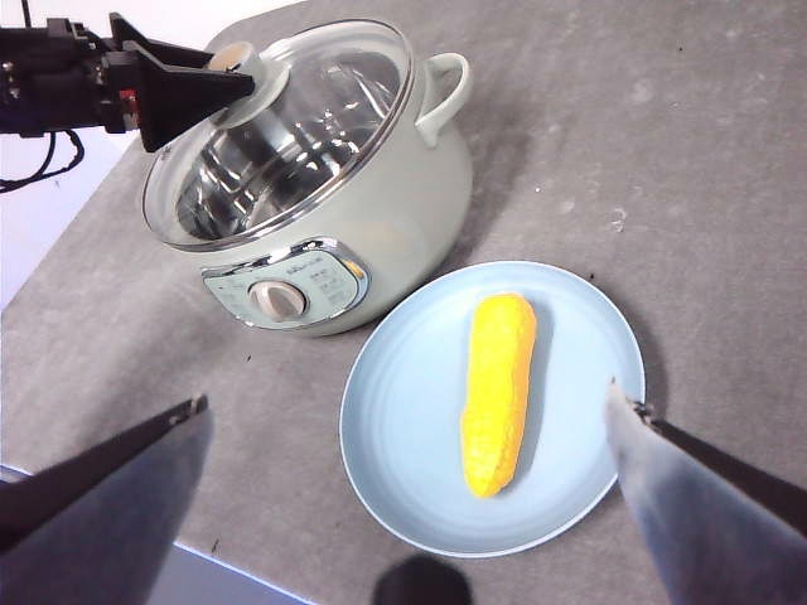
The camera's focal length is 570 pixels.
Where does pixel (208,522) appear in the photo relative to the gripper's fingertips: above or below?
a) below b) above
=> a
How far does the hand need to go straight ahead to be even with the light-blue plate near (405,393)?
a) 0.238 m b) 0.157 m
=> a
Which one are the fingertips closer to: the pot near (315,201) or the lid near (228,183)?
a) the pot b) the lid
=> a
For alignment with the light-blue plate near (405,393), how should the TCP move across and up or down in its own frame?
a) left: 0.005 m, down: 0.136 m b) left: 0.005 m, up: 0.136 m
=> a
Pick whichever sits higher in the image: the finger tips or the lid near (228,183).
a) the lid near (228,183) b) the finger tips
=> a
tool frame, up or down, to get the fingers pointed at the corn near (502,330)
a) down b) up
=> a
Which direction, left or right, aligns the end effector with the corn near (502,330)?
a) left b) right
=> b
